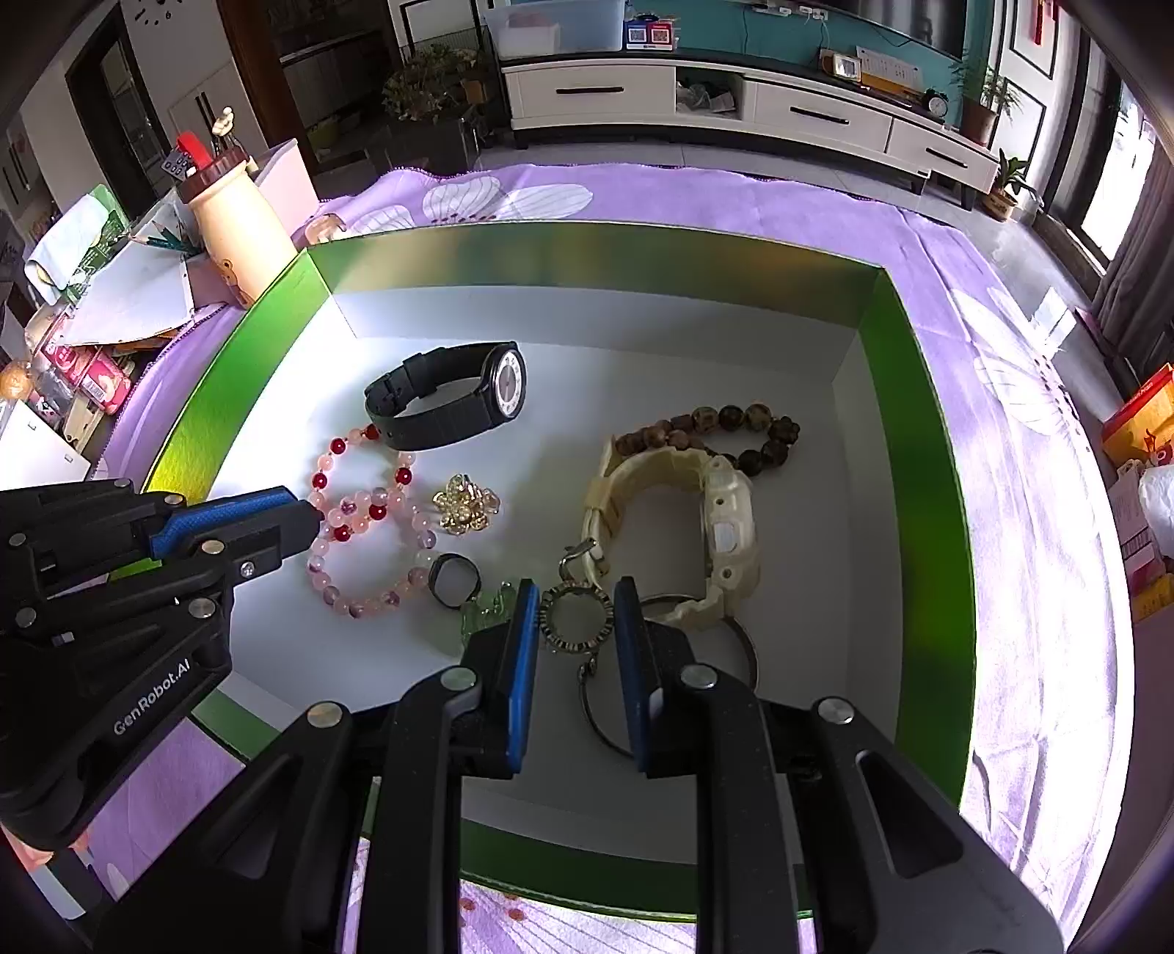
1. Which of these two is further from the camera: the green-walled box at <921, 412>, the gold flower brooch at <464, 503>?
gold flower brooch
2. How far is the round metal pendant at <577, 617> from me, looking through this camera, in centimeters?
15.7
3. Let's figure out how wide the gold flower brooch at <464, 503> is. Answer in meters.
0.024
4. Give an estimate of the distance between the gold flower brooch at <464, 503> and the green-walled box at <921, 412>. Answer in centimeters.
16.8
